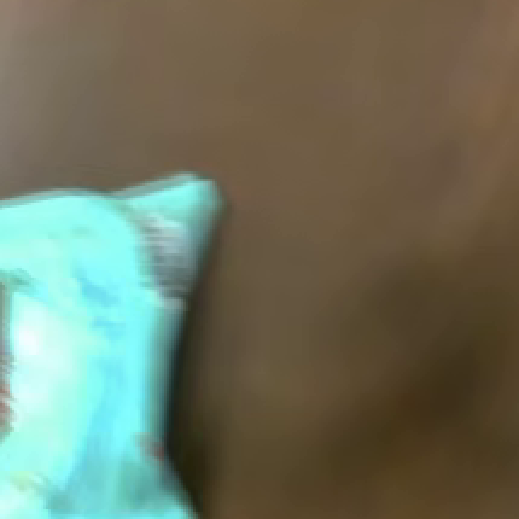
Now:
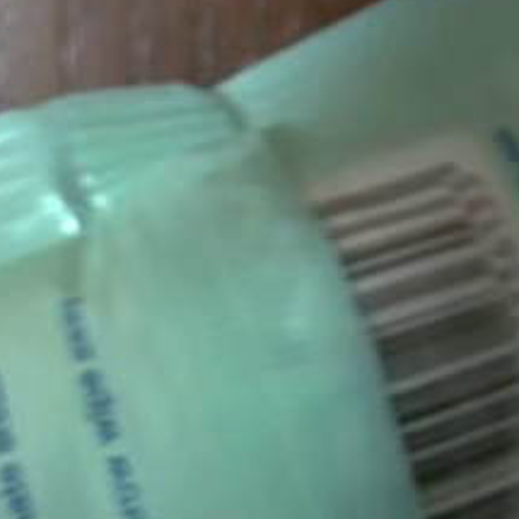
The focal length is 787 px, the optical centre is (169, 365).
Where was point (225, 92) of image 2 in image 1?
[123, 201]
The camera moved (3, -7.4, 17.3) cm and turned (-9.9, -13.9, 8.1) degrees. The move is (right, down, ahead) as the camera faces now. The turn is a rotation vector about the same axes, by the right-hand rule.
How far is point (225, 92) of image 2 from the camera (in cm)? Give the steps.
Match in image 1: (123, 201)
Lens distortion: small
Without the rotation = (123, 201) rotated by (9.9, 13.9, -8.1) degrees = (284, 44)
Disparity in x = 284 - 225 = 59 px
Pixels from centre = 284 - 169 = 115 px
Depth = (focal length * move right - pixels from centre * move ahead) / disparity = (787 * 3 - 115 * 17.3) / 59 = (2361 - 1989.5) / 59 = 371.5 / 59 = 6.3 cm
